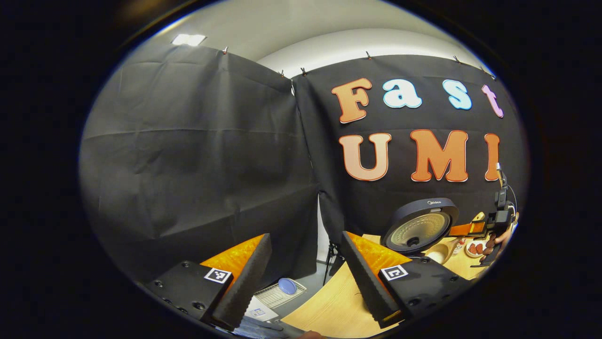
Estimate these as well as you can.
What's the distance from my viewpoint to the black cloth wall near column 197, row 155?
approx. 43.1 centimetres
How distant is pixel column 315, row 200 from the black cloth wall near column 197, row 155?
approx. 90.8 centimetres
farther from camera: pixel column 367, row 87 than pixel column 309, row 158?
no
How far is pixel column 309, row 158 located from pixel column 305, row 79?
approx. 78.7 centimetres
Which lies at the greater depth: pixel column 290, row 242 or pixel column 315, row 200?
pixel column 315, row 200
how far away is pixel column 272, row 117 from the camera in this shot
approx. 84.6 centimetres
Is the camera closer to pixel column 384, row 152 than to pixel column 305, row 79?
yes
